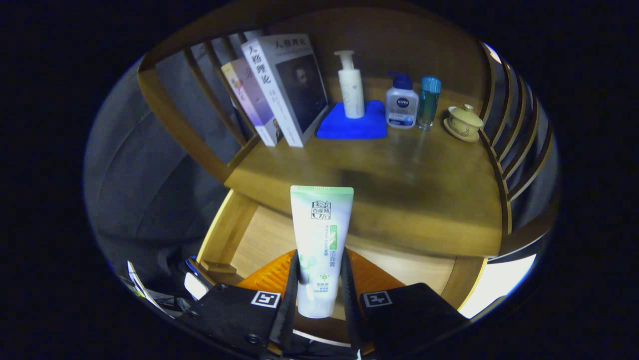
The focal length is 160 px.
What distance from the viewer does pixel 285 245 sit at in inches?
12.69

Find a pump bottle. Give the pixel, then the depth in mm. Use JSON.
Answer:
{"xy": [351, 88], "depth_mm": 252}

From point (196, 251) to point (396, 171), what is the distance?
1.242 meters

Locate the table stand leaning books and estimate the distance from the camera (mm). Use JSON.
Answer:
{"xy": [284, 89], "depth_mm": 211}

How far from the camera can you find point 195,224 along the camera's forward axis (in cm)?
73.4

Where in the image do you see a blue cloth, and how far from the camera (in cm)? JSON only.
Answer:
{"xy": [354, 127], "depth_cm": 28.8}

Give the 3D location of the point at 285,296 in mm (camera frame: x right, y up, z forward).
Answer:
(-20, -67, 67)

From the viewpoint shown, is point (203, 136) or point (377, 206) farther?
point (203, 136)

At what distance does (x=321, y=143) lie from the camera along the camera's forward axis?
12.22 inches

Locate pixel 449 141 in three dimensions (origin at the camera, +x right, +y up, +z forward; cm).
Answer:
(25.6, 10.4, 24.6)

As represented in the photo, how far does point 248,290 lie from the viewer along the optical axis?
6.3 centimetres

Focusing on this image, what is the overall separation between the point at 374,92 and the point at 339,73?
0.129 metres

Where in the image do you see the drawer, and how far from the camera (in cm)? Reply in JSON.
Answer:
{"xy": [259, 239], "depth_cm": 33.9}

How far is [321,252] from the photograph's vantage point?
11.3 cm

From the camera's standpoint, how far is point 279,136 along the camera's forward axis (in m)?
0.338

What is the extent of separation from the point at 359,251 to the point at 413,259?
0.109 meters

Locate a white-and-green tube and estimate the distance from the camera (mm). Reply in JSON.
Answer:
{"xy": [322, 239], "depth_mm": 111}

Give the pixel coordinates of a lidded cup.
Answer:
(464, 121)

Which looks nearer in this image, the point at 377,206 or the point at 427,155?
the point at 377,206

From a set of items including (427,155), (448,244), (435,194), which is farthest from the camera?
(427,155)

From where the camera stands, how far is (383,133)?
0.272m

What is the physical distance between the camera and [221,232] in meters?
0.295

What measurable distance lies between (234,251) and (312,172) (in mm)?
293
